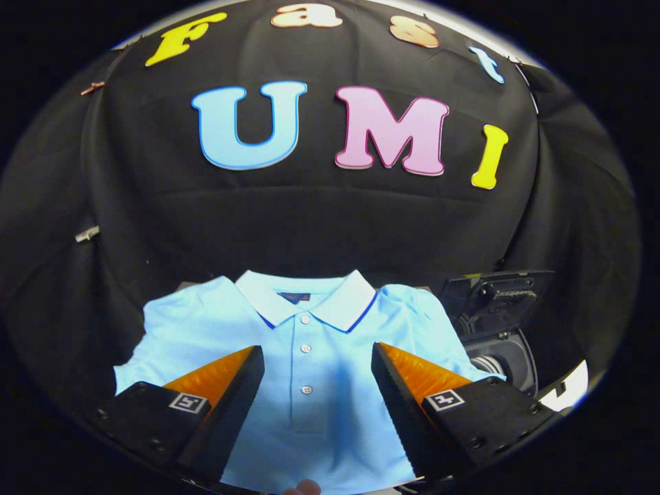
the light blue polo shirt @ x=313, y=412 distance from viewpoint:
13.3 cm
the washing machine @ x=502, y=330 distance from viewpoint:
39.4 cm
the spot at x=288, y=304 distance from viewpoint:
24.3 cm
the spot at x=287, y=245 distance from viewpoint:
73.0 cm
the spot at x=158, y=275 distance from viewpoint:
73.7 cm
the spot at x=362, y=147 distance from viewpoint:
59.4 cm
